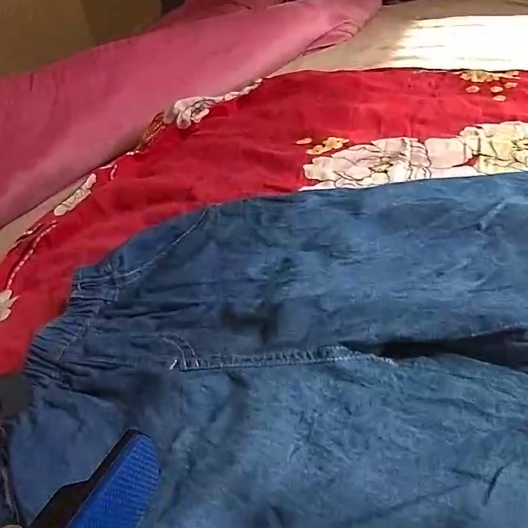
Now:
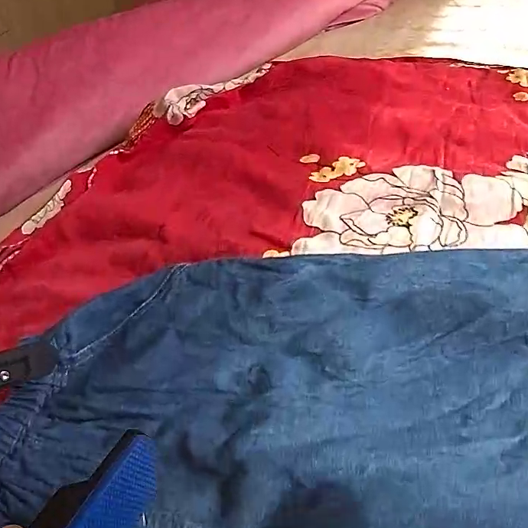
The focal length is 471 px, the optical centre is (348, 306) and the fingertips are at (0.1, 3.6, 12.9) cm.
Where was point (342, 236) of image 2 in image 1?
[336, 182]
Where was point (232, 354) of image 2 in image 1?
[259, 256]
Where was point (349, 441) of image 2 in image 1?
[356, 289]
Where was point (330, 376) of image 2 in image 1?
[337, 257]
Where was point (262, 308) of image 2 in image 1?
[282, 222]
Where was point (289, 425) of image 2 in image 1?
[311, 283]
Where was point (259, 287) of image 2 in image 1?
[277, 213]
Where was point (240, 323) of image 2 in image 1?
[266, 232]
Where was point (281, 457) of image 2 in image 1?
[309, 297]
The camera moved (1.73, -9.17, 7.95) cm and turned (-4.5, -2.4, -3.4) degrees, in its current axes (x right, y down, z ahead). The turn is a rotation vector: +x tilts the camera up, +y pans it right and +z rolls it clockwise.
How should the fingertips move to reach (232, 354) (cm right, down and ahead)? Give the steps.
Match in image 1: (259, 256)
Lens distortion: small
Corrected for the turn = (259, 256) rotated by (4.5, 2.4, 3.4) degrees = (283, 214)
Disparity in y = 214 − 354 = -140 px
Pixels from centre = 214 − 306 = -92 px
Depth = (focal length × move down − pixels from centre × move ahead) ÷ disparity = (471 × (-9.17) − (-92) × 7.95) ÷ (-140) = (-4319.07 − (-731.4)) ÷ (-140) = -3587.67 ÷ (-140) = 25.6 cm
Right of the camera ≈ -6.5 cm
Down from the camera ≈ 2.7 cm
From the fingertips = (right, down, depth) − fingertips = (-6.5, 2.7, 25.6) − (0.1, 3.6, 12.9) = (-6.6, -0.9, 12.7) cm
Would closing now pinch that exact spot? no
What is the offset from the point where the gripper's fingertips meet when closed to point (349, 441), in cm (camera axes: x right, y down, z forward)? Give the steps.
Match in image 1: (356, 289)
Lens distortion: small
Corrected for the turn = (356, 289) rotated by (4.5, 2.4, 3.4) degrees = (378, 253)
Disparity in y = 253 − 441 = -188 px
Pixels from centre = 253 − 306 = -53 px
Depth = (focal length × move down − pixels from centre × move ahead) ÷ disparity = (471 × (-9.17) − (-53) × 7.95) ÷ (-188) = (-4319.07 − (-421.35)) ÷ (-188) = -3897.72 ÷ (-188) = 20.7 cm
Right of the camera ≈ 0.0 cm
Down from the camera ≈ 6.1 cm
From the fingertips = (right, down, depth) − fingertips = (0.0, 6.1, 20.7) − (0.1, 3.6, 12.9) = (-0.1, 2.5, 7.8) cm
Would closing now pinch that exact spot? no
